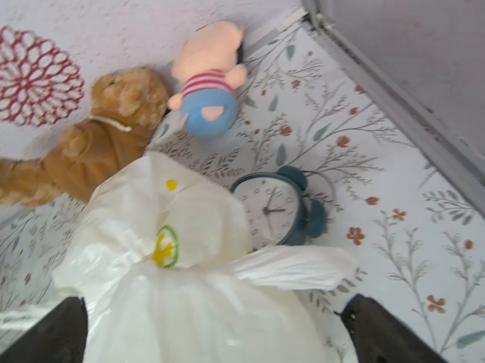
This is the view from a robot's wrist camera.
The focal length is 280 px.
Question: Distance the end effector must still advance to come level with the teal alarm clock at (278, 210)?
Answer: 6.9 inches

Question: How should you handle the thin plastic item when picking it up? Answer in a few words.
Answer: Pinch it gently, avoid tearing it.

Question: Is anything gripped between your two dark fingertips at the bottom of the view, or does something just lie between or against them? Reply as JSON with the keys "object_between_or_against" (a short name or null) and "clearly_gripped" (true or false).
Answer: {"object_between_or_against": "white plastic bag", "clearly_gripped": false}

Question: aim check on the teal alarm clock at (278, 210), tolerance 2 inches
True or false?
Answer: false

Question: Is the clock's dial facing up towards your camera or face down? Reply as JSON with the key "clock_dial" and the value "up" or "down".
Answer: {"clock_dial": "up"}

